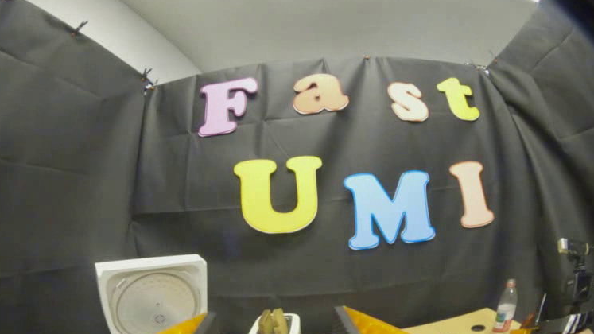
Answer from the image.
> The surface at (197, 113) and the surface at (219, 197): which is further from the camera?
surface at (197, 113)
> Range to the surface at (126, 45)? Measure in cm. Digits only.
181.9
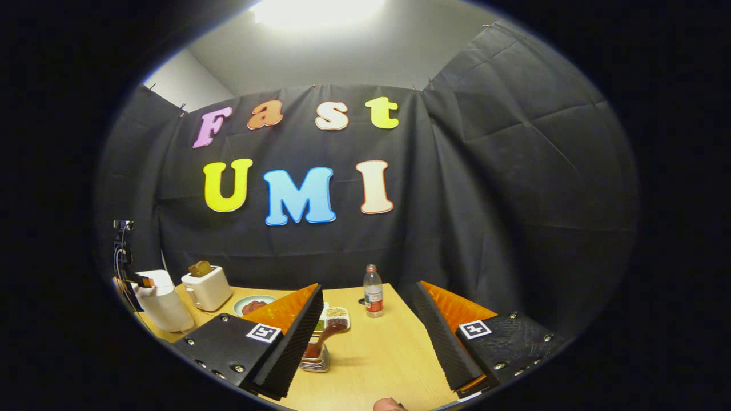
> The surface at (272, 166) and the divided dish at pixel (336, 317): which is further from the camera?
surface at (272, 166)
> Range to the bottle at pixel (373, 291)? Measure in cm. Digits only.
52.1
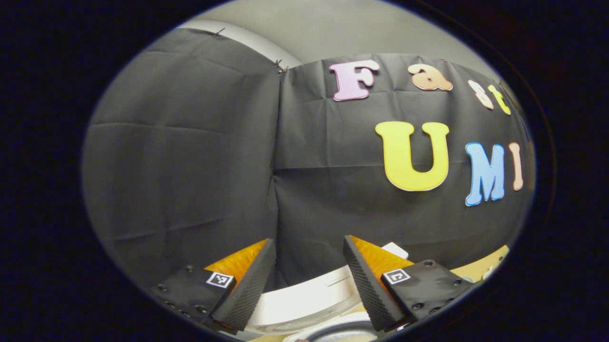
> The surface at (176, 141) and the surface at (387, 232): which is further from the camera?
surface at (387, 232)
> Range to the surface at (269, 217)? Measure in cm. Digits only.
79.8
